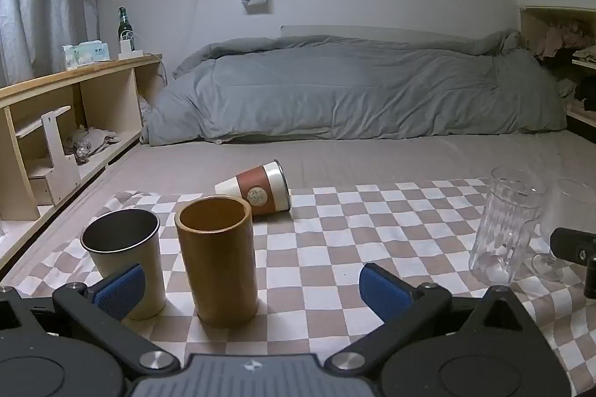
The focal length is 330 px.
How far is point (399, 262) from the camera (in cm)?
37.3
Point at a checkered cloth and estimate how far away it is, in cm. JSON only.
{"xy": [318, 247], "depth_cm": 42.2}
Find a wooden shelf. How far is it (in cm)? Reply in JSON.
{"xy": [35, 116], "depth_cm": 63.9}
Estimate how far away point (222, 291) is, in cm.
28.9
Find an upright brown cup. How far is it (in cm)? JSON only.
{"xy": [219, 260], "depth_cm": 27.3}
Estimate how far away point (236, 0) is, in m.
1.278
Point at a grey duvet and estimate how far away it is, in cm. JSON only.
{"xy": [362, 90], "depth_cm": 108.6}
